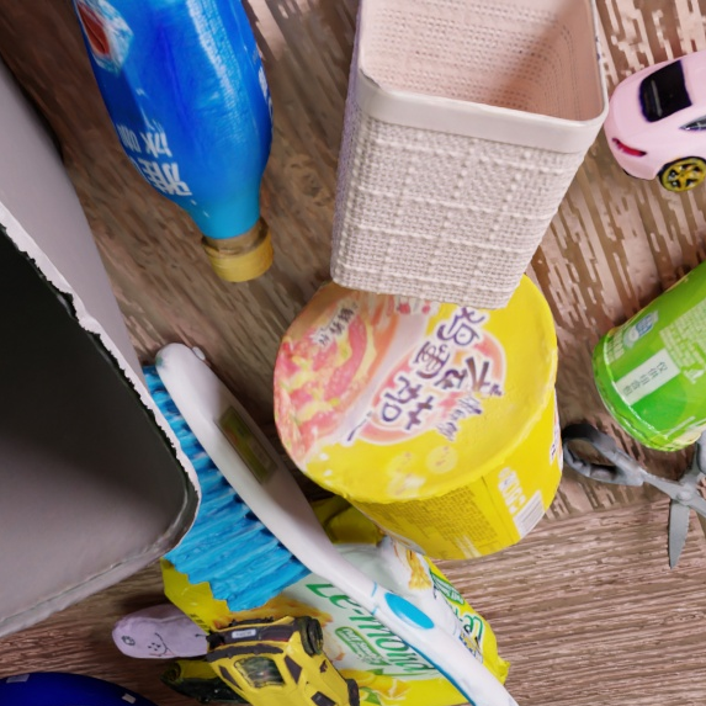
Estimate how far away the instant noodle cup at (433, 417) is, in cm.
56.3
